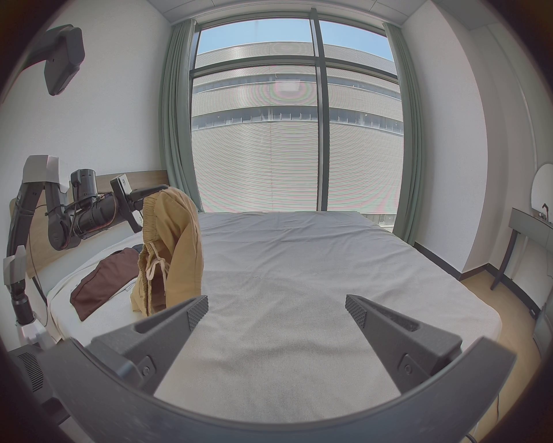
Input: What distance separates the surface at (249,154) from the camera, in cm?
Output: About 142.5 cm from the camera.
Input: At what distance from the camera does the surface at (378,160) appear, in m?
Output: It's about 1.316 m away.
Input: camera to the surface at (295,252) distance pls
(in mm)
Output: Approximately 704 mm.
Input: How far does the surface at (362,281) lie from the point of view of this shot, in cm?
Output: About 46.7 cm.
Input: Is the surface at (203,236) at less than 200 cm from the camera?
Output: yes
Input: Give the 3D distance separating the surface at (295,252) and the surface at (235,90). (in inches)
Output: Somewhere around 66.3 in.
